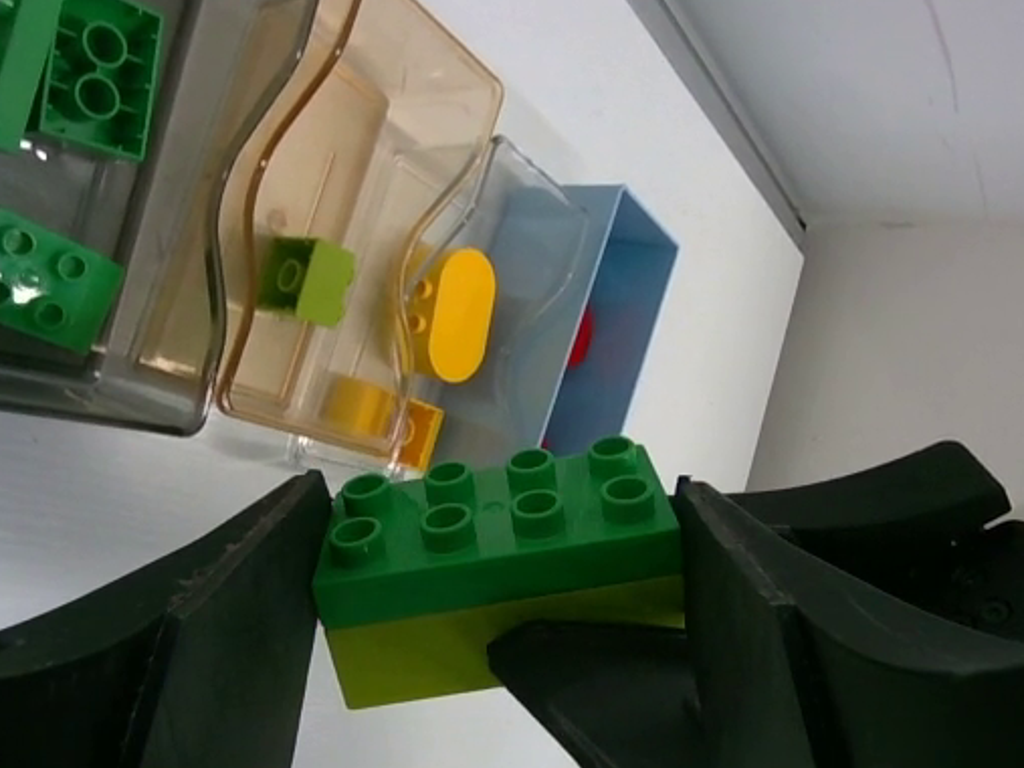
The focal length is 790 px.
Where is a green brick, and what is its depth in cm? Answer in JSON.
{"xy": [13, 271], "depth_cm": 23.3}
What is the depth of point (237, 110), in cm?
30.3
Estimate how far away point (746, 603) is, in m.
0.097
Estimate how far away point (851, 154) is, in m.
0.743
